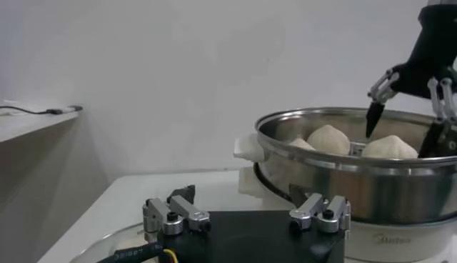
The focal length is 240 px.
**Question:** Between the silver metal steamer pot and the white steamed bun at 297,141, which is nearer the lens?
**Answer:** the silver metal steamer pot

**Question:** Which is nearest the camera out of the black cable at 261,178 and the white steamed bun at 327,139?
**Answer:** the black cable

